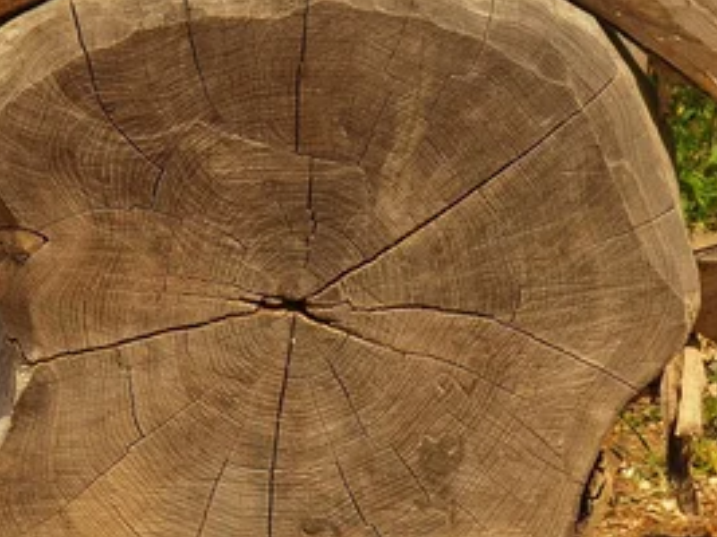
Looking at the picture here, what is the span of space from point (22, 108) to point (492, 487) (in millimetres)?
983

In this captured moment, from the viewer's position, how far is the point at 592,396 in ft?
12.1

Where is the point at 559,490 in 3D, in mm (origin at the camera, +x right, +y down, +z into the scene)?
(332, 365, 3760)

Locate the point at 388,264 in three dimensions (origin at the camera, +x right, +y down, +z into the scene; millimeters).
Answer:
(47, -6, 3623)

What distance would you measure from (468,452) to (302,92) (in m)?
0.66

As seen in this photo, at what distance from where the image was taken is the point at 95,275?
3.61 m

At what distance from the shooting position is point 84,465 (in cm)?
369

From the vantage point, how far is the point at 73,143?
351 centimetres

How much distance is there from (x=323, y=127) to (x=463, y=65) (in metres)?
0.24

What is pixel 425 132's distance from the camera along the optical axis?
354 centimetres

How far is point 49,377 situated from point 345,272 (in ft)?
1.63

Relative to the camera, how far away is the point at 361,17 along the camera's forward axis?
3.49 meters

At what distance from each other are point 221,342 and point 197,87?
43 centimetres

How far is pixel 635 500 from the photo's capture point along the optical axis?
14.9 feet

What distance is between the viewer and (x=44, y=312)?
3.61 meters

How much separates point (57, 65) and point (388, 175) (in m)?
0.54

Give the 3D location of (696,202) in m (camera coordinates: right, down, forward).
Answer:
(0.80, -0.15, 5.35)

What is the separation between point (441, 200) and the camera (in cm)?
358
